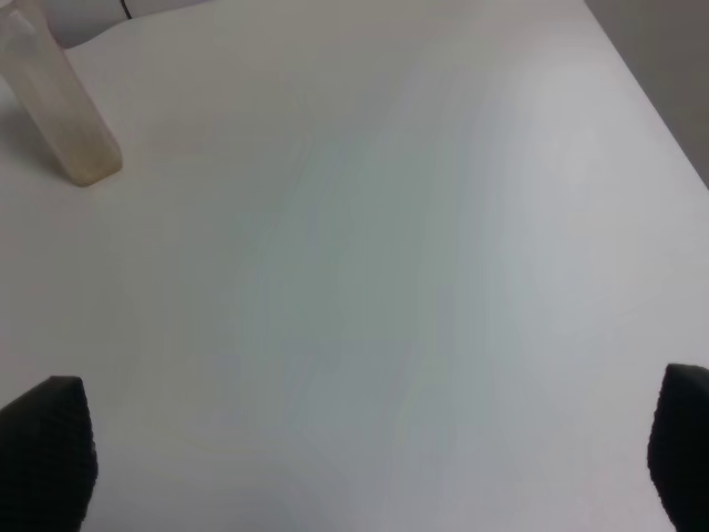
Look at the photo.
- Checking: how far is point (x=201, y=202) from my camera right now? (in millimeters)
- The camera is 507mm from point (x=201, y=202).
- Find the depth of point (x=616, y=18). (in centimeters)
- Depth: 62.7cm.
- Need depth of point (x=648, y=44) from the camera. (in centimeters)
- I'd say 61.9cm.
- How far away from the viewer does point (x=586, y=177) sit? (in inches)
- 19.1in, roughly.
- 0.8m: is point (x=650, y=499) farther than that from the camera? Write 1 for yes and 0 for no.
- 0
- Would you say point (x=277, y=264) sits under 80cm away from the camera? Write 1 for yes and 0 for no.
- 1
